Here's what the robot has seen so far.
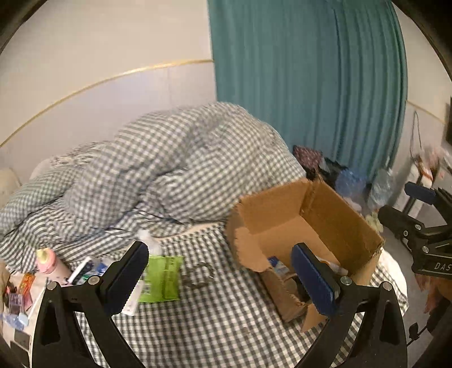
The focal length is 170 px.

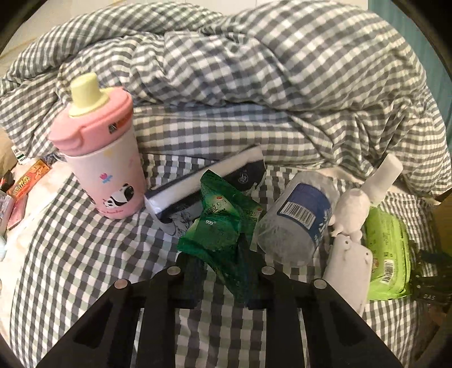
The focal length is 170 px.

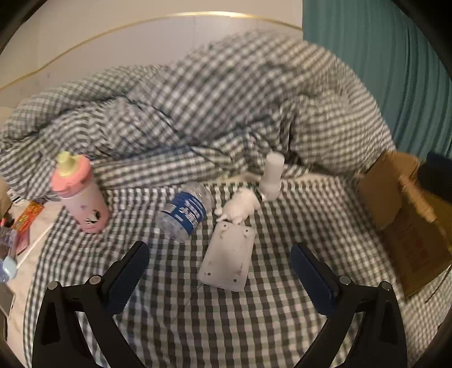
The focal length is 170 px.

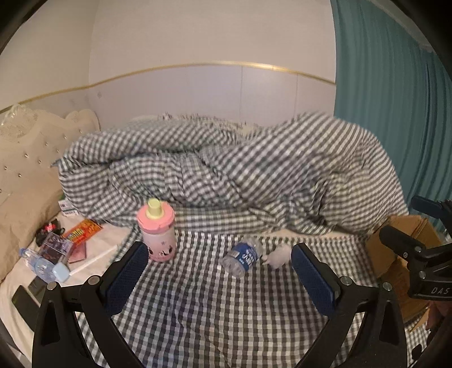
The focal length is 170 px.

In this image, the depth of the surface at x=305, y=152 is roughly 0.358 meters.
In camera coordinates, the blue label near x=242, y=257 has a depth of 0.353 meters.
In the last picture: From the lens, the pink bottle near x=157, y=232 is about 0.338 meters away.
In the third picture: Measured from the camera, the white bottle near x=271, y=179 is 0.303 meters away.
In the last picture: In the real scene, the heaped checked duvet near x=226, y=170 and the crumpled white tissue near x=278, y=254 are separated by 0.237 meters, point to point.
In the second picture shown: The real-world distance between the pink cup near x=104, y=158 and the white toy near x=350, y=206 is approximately 0.264 meters.
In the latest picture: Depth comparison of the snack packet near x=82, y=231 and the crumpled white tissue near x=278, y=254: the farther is the snack packet.
